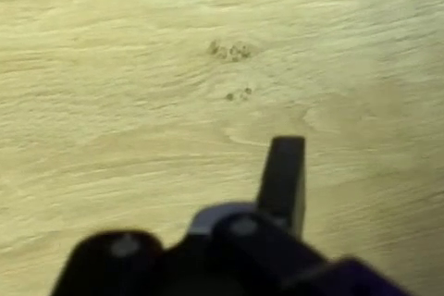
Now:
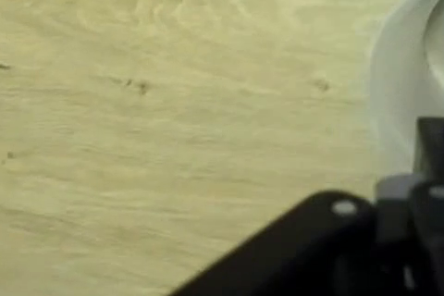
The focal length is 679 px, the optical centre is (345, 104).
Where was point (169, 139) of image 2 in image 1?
out of view
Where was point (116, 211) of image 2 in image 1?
out of view
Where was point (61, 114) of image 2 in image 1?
out of view
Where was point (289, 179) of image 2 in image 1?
out of view
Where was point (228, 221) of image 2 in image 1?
out of view
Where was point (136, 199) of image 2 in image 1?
out of view
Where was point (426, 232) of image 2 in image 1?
on the gripper
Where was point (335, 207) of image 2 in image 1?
on the gripper
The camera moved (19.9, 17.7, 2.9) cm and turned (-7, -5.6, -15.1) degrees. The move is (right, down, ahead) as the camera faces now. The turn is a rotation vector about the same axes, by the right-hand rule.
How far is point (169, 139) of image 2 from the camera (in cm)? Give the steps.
Same point in image 1: out of view, so can't triangulate
Depth by eye ≈ 44.9 cm
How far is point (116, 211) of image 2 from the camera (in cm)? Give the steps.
Same point in image 1: out of view, so can't triangulate
Depth by eye ≈ 48.5 cm
